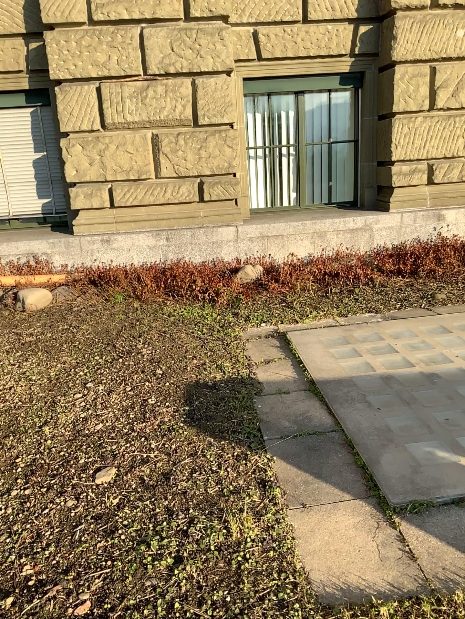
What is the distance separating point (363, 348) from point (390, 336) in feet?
1.01

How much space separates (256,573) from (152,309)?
3165 mm

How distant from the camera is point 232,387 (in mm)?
3158

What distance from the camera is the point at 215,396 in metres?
3.03

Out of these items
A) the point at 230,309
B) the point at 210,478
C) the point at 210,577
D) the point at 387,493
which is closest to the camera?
the point at 210,577

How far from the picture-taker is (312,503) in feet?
6.85

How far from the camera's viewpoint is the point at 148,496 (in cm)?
214

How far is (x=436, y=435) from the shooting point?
2445mm

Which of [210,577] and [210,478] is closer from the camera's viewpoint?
[210,577]

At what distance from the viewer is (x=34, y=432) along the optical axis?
269 cm

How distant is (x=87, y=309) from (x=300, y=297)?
1.99 m

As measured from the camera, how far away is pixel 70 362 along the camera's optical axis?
3.59 m

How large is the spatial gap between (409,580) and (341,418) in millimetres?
1029

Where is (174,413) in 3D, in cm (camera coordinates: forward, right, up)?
(284, -32, -61)

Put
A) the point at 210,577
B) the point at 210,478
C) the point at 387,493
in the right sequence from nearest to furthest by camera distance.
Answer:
the point at 210,577 < the point at 387,493 < the point at 210,478

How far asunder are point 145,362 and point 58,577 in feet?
6.12

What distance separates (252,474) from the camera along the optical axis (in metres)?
2.28

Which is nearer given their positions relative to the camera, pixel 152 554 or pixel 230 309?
pixel 152 554

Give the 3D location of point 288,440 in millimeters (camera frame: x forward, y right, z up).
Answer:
(2537, 280, -679)

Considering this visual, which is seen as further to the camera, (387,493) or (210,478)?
(210,478)

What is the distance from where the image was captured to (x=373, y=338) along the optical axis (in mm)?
3689

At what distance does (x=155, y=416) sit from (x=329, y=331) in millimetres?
1674

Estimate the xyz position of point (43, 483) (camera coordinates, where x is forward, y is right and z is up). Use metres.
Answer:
(2.25, -0.82, -0.79)
